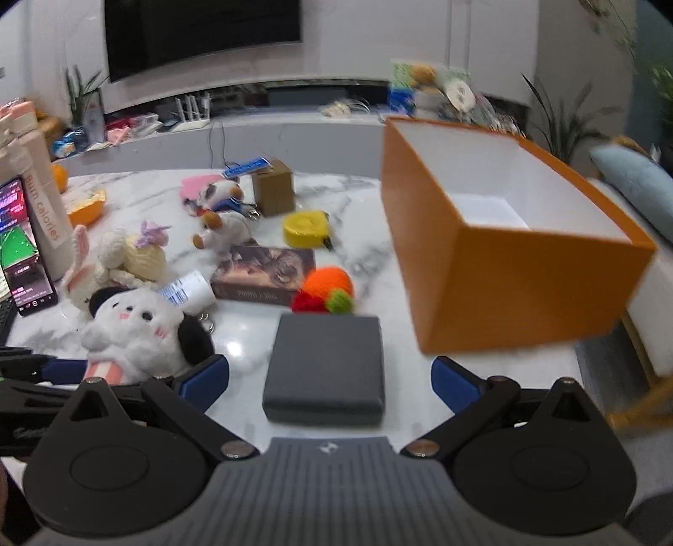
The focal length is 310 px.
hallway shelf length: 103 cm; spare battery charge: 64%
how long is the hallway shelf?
103 cm
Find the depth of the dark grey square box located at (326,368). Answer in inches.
Roughly 7.0 inches.
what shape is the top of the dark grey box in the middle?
roughly square
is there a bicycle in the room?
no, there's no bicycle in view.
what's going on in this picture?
a two-fingered gripper is facing a white marbled table with plush toys, a dark grey box, a big open orange box and other small items on it.
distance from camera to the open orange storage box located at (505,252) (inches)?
Roughly 6.3 inches.
